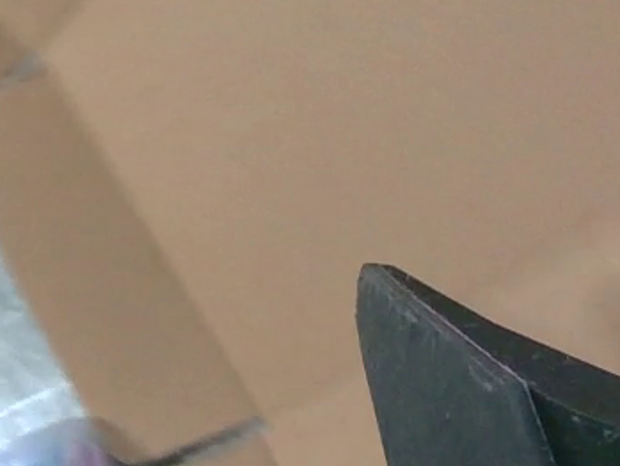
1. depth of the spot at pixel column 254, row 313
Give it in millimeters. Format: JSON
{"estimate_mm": 309}
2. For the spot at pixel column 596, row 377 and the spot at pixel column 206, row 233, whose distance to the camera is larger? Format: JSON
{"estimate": "spot at pixel column 206, row 233"}
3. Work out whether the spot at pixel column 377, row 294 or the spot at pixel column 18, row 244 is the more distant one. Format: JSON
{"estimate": "spot at pixel column 18, row 244"}
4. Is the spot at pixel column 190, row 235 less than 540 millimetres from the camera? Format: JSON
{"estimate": true}
